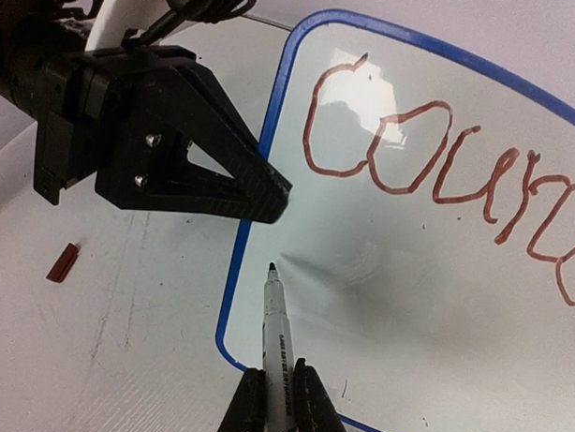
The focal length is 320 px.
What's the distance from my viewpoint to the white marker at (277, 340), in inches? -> The white marker at (277, 340) sits about 4.0 in away.
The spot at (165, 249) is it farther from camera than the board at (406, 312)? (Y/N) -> Y
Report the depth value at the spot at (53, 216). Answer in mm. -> The depth is 283 mm.
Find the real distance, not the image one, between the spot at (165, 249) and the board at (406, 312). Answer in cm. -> 21.0 cm or so.
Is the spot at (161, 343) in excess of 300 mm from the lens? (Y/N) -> N
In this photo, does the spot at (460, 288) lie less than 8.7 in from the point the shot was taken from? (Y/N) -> Y
